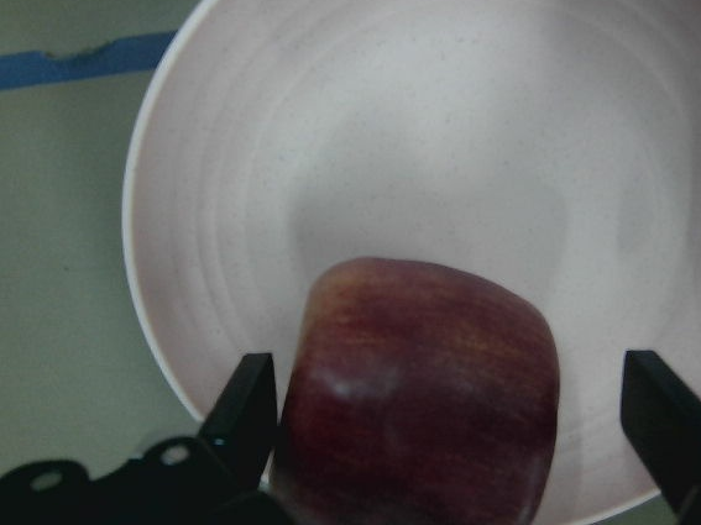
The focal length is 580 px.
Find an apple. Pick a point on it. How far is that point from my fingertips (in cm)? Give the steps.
Where the fingertips would meet: at (447, 366), depth ≈ 15.9 cm
Apple: at (418, 420), depth ≈ 11.6 cm
Ahead = object depth − fingertip depth = 11.6 − 15.9 = -4.3 cm
Right of the fingertips ≈ -0.9 cm
Down from the fingertips ≈ 0.0 cm
Straight-line distance = √(ahead² + right² + down²) = √((-4.3)² + (-0.9)² + 0.0²) = 4.4 cm
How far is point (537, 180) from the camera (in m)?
0.175
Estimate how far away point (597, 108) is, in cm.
16.7
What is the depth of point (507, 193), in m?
0.176
